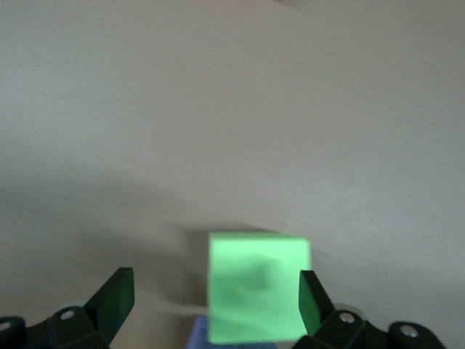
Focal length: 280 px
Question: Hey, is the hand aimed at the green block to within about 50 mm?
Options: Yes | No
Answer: Yes

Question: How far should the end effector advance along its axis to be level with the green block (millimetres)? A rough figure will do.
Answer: 12 mm

